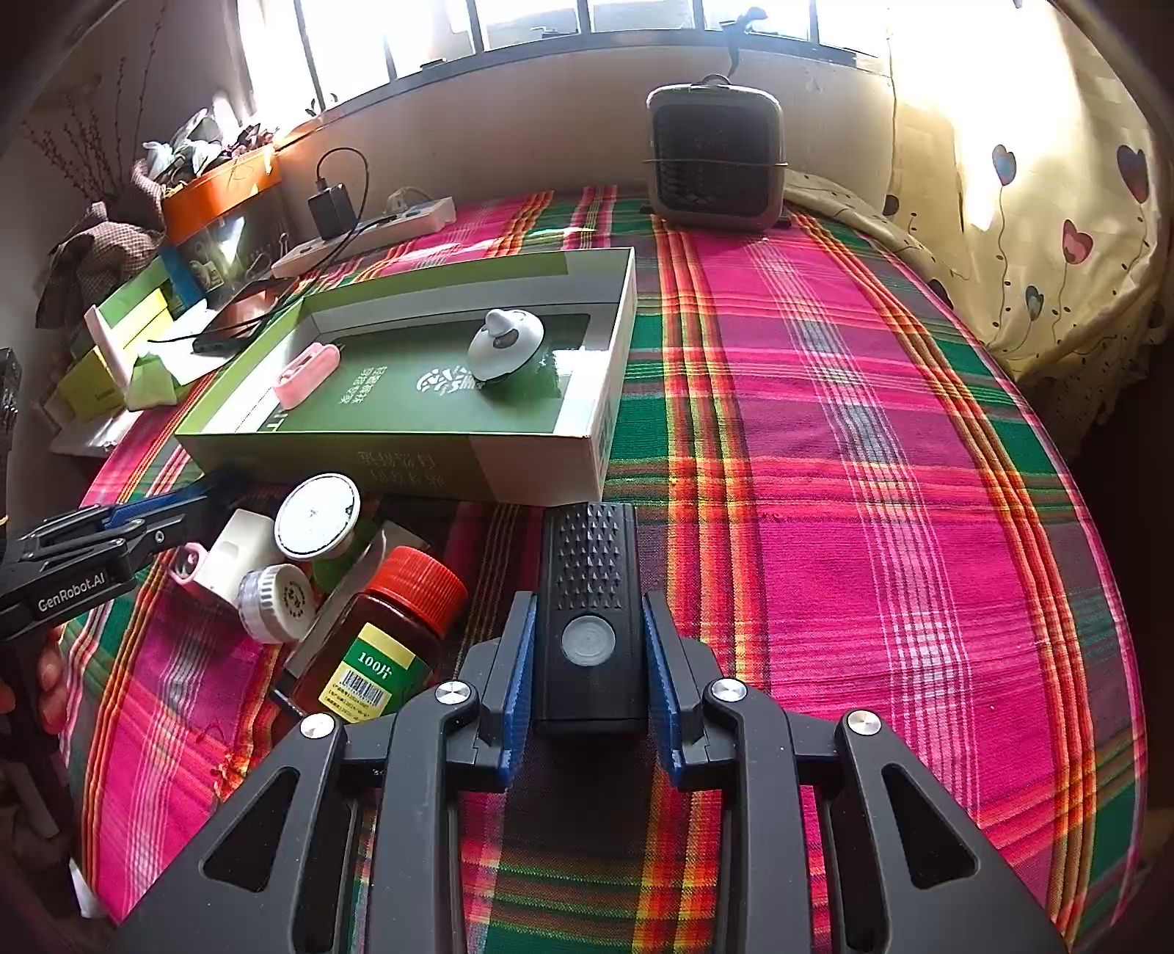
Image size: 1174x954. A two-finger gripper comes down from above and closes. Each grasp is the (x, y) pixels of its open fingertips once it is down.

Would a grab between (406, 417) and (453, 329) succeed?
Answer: No

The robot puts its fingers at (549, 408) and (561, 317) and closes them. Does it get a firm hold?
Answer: No

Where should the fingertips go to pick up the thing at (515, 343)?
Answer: [[459, 338], [567, 385]]

